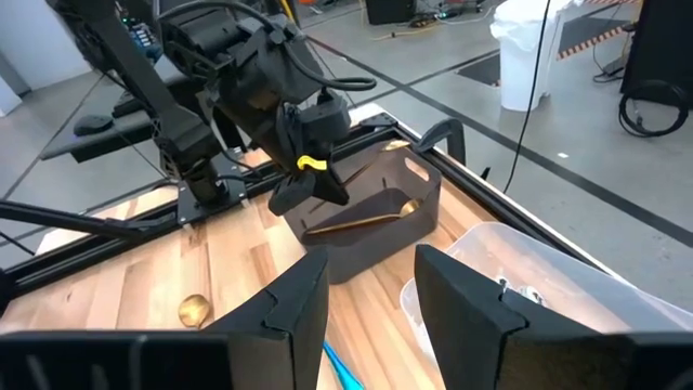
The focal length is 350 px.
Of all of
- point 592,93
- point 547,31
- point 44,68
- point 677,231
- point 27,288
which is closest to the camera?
point 27,288

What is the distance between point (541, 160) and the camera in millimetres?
1851

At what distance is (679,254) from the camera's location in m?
1.263

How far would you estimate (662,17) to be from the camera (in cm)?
172.2

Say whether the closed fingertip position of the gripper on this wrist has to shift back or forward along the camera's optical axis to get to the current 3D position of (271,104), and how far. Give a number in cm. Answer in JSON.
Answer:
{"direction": "forward", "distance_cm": 24.3}

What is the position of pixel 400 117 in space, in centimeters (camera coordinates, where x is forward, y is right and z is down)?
(259.9, 41.4, -59.1)

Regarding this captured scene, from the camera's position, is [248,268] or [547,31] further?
[547,31]

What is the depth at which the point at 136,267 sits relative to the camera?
56.7 cm

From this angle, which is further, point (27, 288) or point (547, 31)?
point (547, 31)

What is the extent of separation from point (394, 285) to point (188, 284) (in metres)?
0.300

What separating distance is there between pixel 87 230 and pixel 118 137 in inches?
19.45

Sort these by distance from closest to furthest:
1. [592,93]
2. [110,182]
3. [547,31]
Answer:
[547,31] < [592,93] < [110,182]

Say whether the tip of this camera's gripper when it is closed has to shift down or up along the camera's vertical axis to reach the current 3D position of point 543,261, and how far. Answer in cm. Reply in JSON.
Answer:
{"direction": "down", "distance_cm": 4.7}

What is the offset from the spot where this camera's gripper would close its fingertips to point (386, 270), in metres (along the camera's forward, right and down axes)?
(0.340, 0.043, 0.075)

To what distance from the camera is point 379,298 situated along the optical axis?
41.7 cm

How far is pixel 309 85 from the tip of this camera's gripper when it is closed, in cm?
26.4

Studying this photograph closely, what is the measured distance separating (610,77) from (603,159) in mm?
1010

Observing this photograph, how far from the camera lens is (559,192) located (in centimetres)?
163.6

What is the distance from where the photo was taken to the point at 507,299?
0.230 ft

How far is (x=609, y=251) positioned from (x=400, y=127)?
116.5 centimetres

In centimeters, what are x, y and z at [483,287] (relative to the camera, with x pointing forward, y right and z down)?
(7.5, 3.0, 2.0)

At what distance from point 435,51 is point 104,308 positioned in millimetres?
3686

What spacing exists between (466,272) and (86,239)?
0.730 meters

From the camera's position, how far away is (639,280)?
122.1 cm

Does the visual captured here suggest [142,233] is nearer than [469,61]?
Yes

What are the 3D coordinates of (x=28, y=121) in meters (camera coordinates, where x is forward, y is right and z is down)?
(4.684, -4.278, -1.018)

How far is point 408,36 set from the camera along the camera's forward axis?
4147mm
